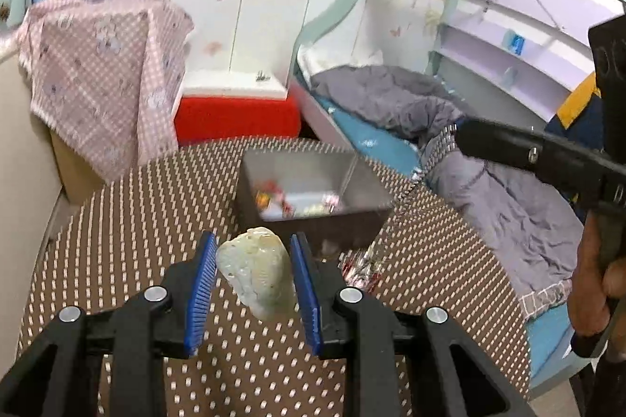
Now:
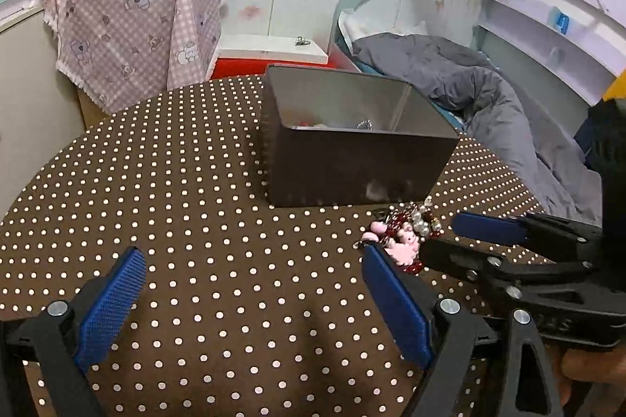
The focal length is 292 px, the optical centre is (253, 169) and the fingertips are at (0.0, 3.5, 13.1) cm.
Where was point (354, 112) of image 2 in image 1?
[311, 181]
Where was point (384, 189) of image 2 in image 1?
[337, 244]
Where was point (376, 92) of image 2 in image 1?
[328, 163]
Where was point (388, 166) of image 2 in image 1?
[339, 230]
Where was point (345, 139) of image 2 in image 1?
[303, 221]
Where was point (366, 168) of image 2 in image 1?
[320, 235]
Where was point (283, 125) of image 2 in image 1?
[258, 216]
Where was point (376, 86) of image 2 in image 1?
[328, 159]
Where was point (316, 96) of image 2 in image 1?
[280, 170]
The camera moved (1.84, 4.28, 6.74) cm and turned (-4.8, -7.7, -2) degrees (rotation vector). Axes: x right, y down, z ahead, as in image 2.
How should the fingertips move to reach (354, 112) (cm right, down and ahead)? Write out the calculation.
Same point in image 1: (311, 181)
Lens distortion: too large to triangulate
Depth ≈ 26.4 cm
Right of the camera ≈ 9.7 cm
Down from the camera ≈ -5.4 cm
From the fingertips = (right, down, depth) - fingertips = (9.7, -5.4, 26.4) - (0.0, 3.5, 13.1) = (9.7, -8.9, 13.3) cm
If I closed now, would that point be between the fingertips? no
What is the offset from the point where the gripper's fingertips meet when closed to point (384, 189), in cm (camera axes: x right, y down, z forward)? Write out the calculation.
Same point in image 1: (337, 244)
Lens distortion: too large to triangulate
Depth ≈ 20.4 cm
Right of the camera ≈ 9.9 cm
Down from the camera ≈ 1.6 cm
From the fingertips = (right, down, depth) - fingertips = (9.9, 1.6, 20.4) - (0.0, 3.5, 13.1) = (9.9, -1.9, 7.3) cm
If I closed now, would that point be between the fingertips? no
